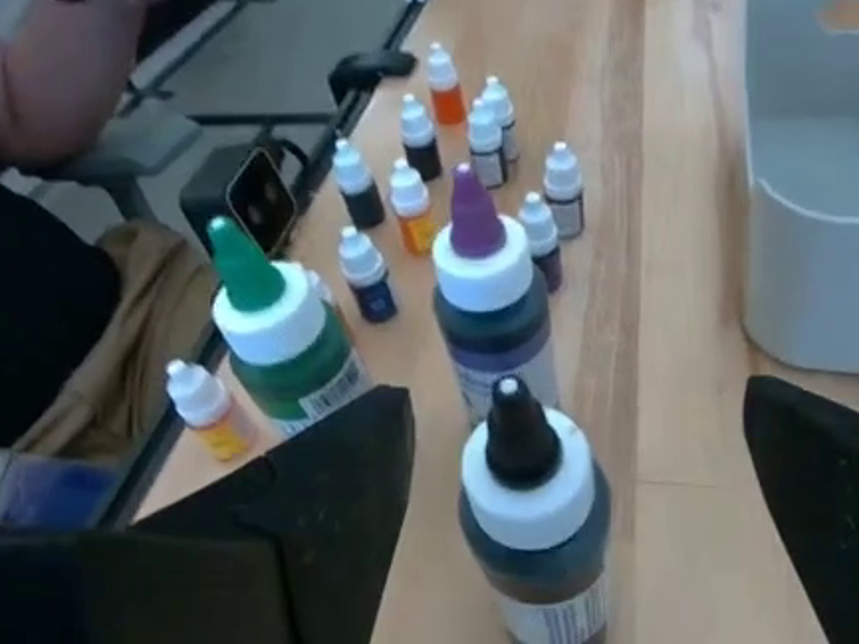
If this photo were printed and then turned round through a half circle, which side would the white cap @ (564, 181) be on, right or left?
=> Left
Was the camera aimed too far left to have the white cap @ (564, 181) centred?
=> Yes
